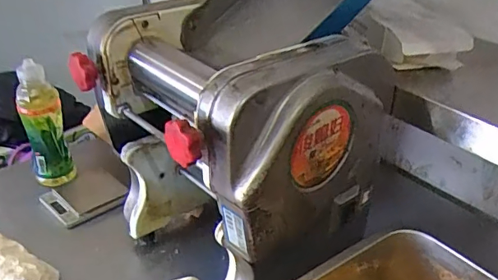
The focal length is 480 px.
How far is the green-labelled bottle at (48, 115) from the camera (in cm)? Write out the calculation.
Endpoints: (25, 59), (60, 186)
True size ≈ 23.2 cm
Size in pixels = √((60 − 25)² + (186 − 59)²) = 132 px
Depth = focal length × true size / size in pixels = 480 × 23.2 / 132 = 84.4 cm
